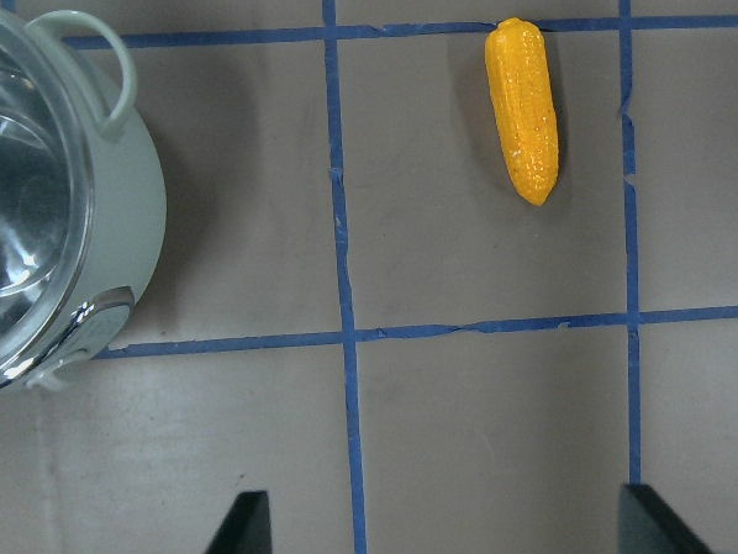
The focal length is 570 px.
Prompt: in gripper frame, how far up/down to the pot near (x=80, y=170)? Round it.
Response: 4 inches up.

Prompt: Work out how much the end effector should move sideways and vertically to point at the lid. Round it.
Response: 10 inches to the left and 4 inches up.

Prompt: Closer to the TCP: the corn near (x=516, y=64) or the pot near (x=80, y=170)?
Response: The pot.

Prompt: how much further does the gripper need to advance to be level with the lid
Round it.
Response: 9 inches.

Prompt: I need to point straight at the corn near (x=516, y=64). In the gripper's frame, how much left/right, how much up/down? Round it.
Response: 3 inches to the right and 8 inches up.

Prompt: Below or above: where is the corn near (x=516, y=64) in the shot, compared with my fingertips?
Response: Above.

